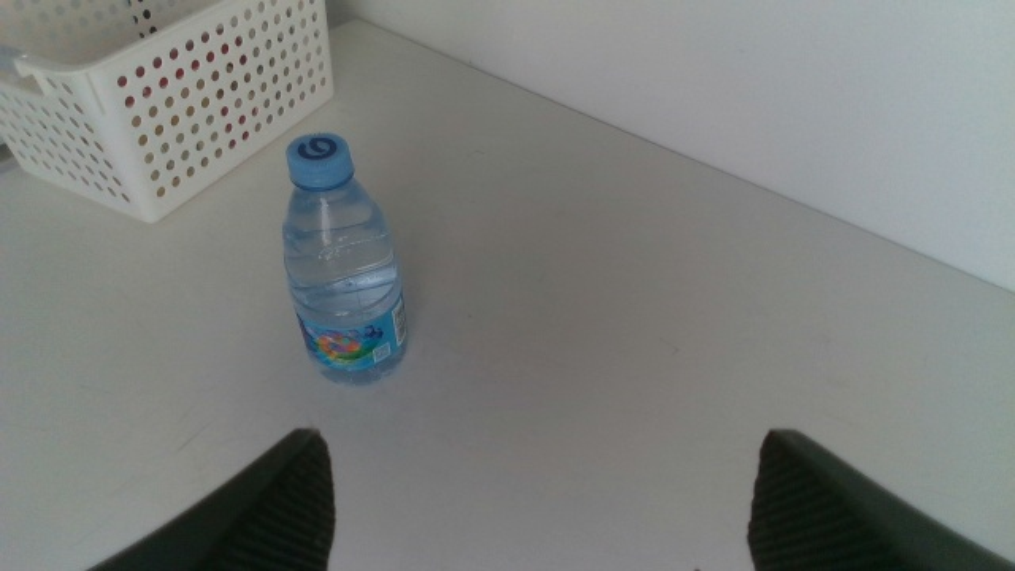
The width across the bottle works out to 6 centimeters.
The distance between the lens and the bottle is 38 centimeters.
